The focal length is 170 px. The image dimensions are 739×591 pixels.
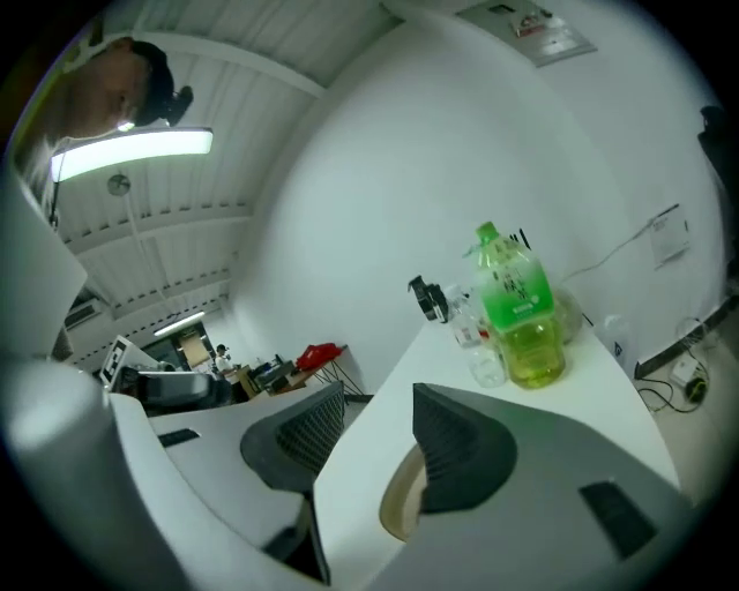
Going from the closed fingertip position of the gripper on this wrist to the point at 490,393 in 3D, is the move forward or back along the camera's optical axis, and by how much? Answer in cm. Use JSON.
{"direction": "forward", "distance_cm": 18.9}

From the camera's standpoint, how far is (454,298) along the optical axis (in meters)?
0.314

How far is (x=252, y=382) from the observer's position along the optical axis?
3175 mm

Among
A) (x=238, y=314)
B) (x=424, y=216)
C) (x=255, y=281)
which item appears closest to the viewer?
(x=424, y=216)

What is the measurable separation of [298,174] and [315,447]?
72.58 inches

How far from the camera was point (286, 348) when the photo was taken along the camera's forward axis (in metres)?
2.460

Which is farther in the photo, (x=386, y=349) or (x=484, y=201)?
(x=386, y=349)

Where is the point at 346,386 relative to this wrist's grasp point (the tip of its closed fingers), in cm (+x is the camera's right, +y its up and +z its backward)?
(-30.3, -96.8, -181.3)

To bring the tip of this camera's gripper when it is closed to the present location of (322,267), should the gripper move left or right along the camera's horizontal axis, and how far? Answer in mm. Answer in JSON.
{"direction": "left", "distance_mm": 445}

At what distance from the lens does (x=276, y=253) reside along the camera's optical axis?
72.44 inches

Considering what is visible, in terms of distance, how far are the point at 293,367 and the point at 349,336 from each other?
1.640 meters

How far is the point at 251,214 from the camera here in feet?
6.322

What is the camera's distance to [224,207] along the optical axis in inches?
64.82

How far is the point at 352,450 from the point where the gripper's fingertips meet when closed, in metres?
0.385

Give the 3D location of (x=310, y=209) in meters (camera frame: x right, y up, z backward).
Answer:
(-0.550, 0.785, -1.365)

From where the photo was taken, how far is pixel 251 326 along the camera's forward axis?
3131 millimetres

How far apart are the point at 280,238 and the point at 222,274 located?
2.477 metres

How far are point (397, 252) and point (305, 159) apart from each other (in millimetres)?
1179

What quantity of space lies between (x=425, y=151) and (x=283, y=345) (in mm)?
2870

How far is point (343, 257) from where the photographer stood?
135.3cm

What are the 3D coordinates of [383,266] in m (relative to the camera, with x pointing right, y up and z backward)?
(0.074, 0.233, -1.189)

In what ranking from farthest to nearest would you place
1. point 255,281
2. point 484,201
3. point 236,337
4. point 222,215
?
point 236,337 → point 255,281 → point 222,215 → point 484,201

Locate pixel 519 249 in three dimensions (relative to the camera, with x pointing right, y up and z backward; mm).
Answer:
(213, 73, -206)

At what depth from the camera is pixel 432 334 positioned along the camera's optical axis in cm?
76.8

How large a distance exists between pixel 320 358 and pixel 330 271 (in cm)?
80.6

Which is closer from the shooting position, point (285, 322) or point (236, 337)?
point (285, 322)

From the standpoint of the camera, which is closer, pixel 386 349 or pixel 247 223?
pixel 386 349
